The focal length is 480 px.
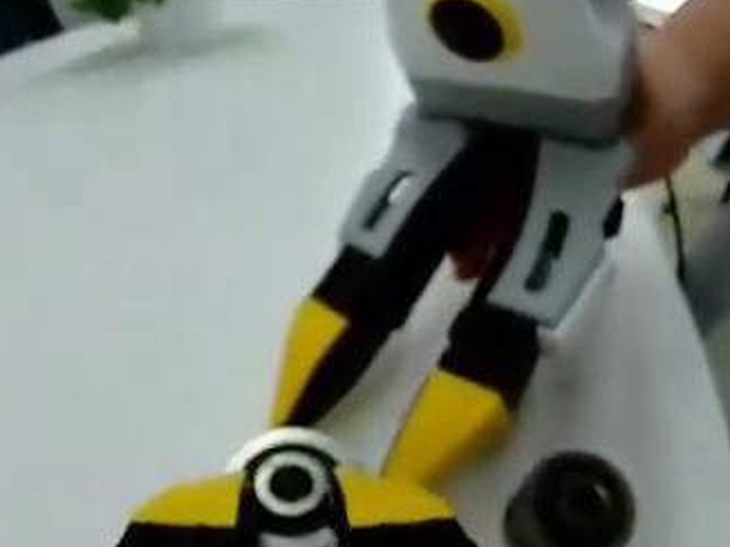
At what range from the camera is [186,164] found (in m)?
0.313

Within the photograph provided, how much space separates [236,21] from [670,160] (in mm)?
948

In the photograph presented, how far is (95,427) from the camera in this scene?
14.6cm

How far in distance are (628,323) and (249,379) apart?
0.180 m

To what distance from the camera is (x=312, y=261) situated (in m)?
0.234

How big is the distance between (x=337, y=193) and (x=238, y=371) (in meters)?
0.146

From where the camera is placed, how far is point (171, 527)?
7.4cm

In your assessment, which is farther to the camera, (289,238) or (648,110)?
(289,238)

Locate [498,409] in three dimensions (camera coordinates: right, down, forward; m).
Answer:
(0.035, 0.034, 0.116)

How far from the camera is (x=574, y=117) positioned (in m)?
0.127

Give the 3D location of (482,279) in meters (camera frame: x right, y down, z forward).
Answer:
(0.034, 0.002, 0.135)

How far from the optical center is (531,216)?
0.133 m

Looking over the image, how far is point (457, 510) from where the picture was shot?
0.138 m

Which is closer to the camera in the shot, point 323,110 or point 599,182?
point 599,182

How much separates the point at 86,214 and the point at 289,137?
0.552 ft

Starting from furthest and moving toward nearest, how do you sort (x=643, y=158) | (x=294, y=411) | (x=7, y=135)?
(x=7, y=135) → (x=643, y=158) → (x=294, y=411)

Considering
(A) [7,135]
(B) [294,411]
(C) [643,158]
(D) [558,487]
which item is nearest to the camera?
(D) [558,487]

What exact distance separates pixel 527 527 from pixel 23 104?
644mm

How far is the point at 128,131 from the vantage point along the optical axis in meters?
0.369

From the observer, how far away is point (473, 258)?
0.617ft

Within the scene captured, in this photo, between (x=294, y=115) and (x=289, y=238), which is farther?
(x=294, y=115)

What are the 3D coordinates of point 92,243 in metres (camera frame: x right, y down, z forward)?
(-0.150, -0.016, 0.233)

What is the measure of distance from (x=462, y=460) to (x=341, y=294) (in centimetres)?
6.5
